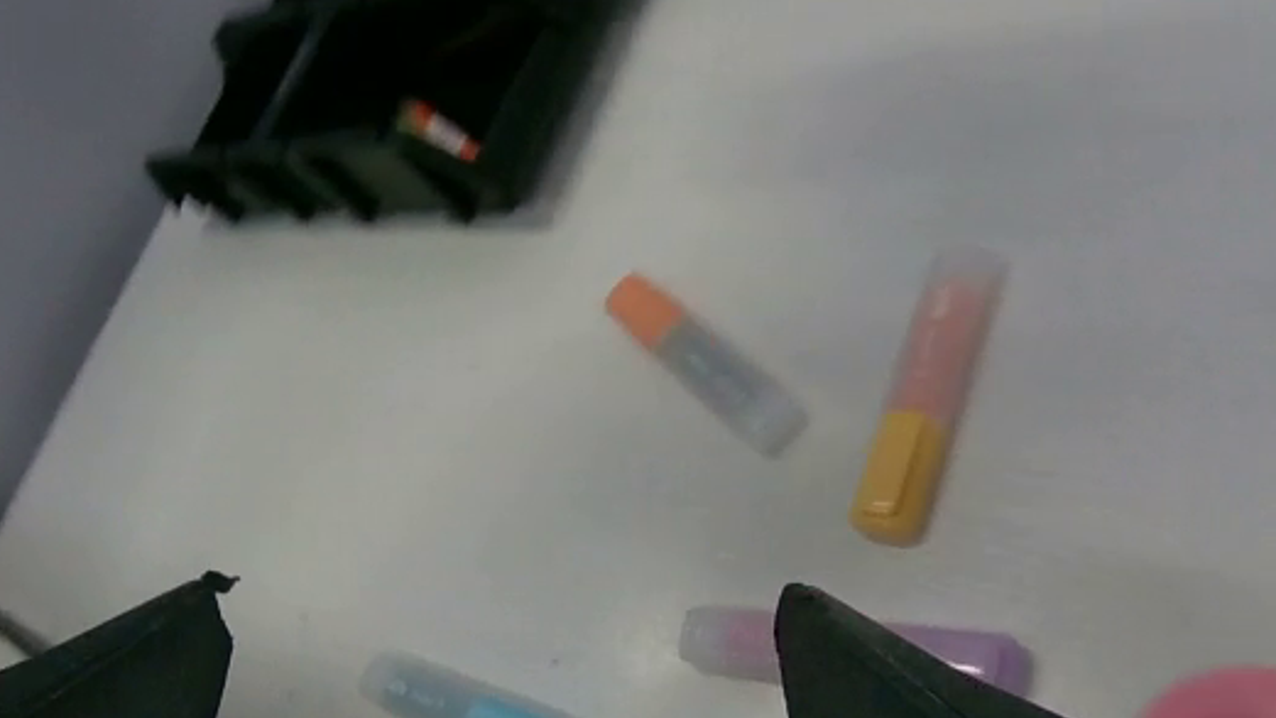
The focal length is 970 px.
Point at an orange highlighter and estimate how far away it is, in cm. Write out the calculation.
Position in the image: (897, 486)
Edge pixels: (894, 383), (961, 406)
Apparent size = √((961 − 894)² + (406 − 383)²) = 71 px
Real size ≈ 2.5 cm
Distance = focal length × real size / apparent size = 970 × 2.5 / 71 = 34.2 cm
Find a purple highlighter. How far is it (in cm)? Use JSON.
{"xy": [728, 640], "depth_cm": 35.5}
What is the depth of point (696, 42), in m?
0.51
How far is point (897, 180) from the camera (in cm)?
40.5
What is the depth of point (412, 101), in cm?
62.9
